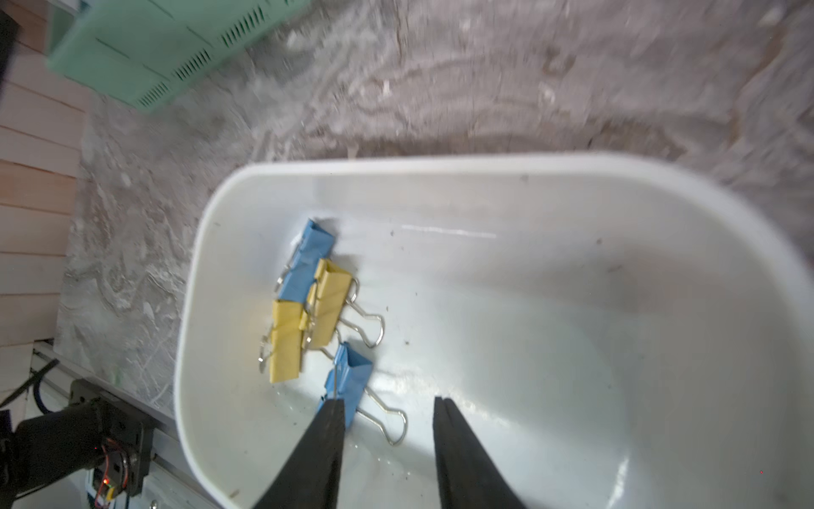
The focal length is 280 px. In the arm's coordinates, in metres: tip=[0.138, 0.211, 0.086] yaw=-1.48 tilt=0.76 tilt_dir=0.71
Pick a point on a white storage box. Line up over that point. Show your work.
White storage box: at (589, 297)
Going straight down, the gripper lands at: (456, 364)
Offset right in the image ≈ 0.063 m
Offset up in the image ≈ 0.035 m
Image right, in the arm's axes = (cos(yaw), sin(yaw)) = (cos(-1.48), sin(-1.48)) = (0.091, -0.996)
Image up, in the arm's axes = (-sin(yaw), cos(yaw)) = (0.996, 0.091)
Move = offset right × image right + offset up × image up = 0.063 × (0.091, -0.996) + 0.035 × (0.996, 0.091) = (0.041, -0.060) m
Target = tip + move = (0.138, 0.211) + (0.041, -0.060) = (0.179, 0.151) m
Length of the move = √(0.041² + (-0.060)²) = 0.073 m
Lined up before the move (within 0.02 m)? 0.073 ≥ 0.02, so no
